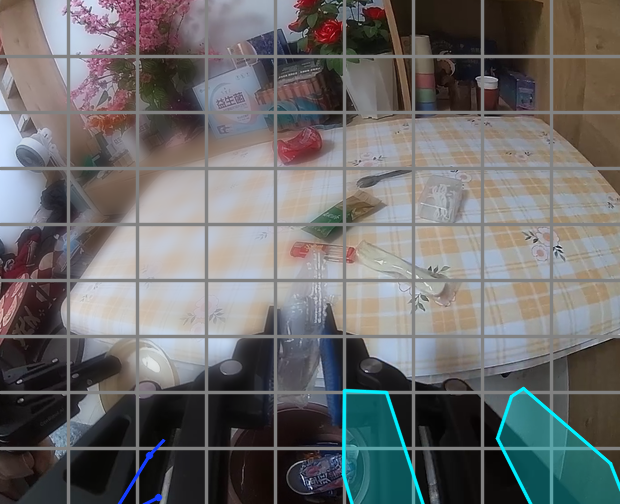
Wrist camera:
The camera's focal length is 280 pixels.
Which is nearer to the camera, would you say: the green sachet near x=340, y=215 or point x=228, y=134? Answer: green sachet near x=340, y=215
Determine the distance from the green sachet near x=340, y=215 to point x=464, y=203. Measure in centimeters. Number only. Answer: 18.9
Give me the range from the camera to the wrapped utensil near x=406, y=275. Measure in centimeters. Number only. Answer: 29.6
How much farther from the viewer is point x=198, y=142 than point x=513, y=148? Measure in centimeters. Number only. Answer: 60.8
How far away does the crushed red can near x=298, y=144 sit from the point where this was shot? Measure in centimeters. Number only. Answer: 55.8
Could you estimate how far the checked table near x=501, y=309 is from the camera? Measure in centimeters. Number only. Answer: 24.2
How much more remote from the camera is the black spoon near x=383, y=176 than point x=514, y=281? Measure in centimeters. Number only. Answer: 19.4
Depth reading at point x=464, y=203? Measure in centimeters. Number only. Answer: 36.3
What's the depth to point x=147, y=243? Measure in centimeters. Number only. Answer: 51.8
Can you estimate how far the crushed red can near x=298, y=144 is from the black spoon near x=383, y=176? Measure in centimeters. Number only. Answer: 20.8
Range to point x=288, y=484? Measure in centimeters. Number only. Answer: 47.7
